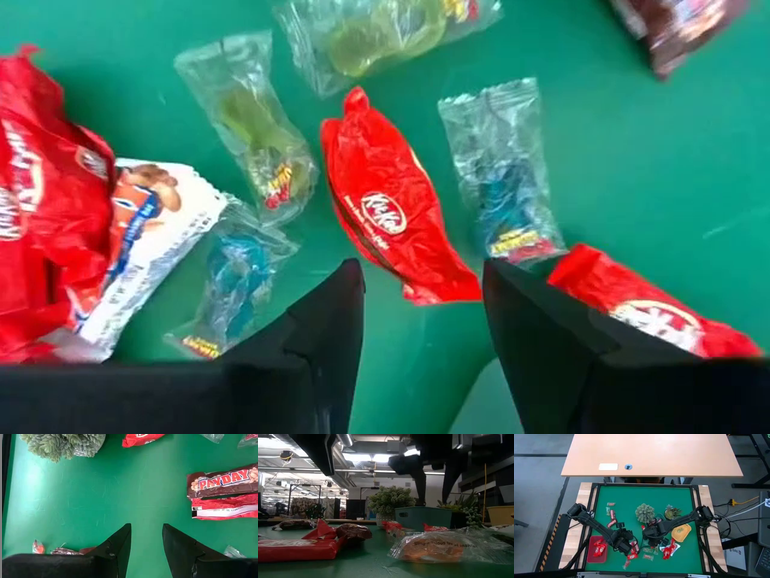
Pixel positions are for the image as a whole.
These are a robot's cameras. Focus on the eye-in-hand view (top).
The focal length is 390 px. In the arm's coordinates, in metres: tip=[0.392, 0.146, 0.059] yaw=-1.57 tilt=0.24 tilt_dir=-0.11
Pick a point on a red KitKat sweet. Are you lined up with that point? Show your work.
Red KitKat sweet: at (391, 218)
Spot straight below the gripper: (410, 253)
Gap right in the picture ≈ -0.007 m
Gap up in the picture ≈ 0.013 m
Picture right, in the arm's axes = (cos(yaw), sin(yaw)) = (cos(-1.57), sin(-1.57)) = (0.001, -1.000)
Picture up, in the arm's axes = (-sin(yaw), cos(yaw)) = (1.000, 0.001)
Move = gap right * picture right + gap up * picture up = -0.007 * (0.001, -1.000) + 0.013 * (1.000, 0.001) = (0.013, 0.007) m
New position = tip + move = (0.392, 0.146) + (0.013, 0.007) = (0.405, 0.153) m
Length of the move = sqrt(0.013^2 + 0.007^2) = 0.015 m
Lined up (within 0.02 m)? 0.015 < 0.02, so yes
